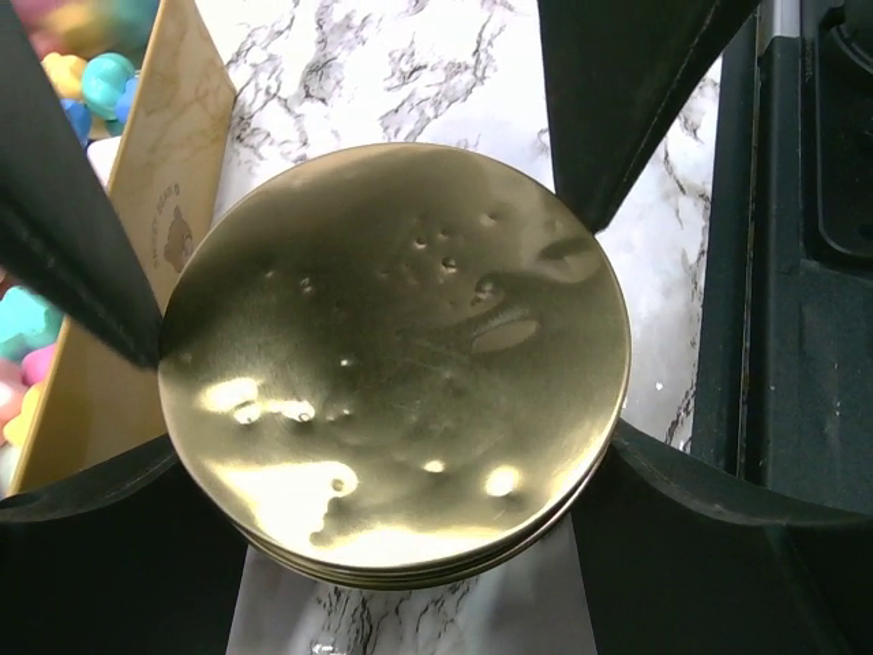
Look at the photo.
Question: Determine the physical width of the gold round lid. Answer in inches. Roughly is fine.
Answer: 3 inches.

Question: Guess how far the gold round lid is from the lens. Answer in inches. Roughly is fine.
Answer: 4 inches.

